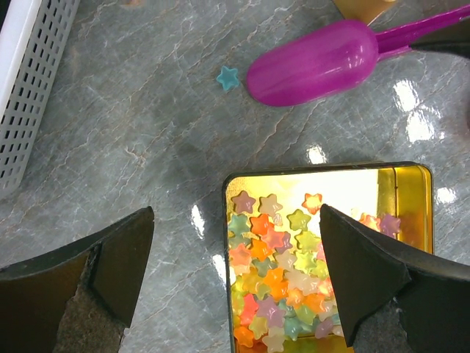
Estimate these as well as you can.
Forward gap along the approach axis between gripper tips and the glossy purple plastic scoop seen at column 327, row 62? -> That'd be 145 millimetres.
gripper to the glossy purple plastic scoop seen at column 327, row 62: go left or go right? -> right
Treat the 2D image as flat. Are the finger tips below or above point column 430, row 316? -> The finger tips appear above point column 430, row 316 in the 2D image.
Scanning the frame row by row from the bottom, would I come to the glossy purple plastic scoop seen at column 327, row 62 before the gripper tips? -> No.
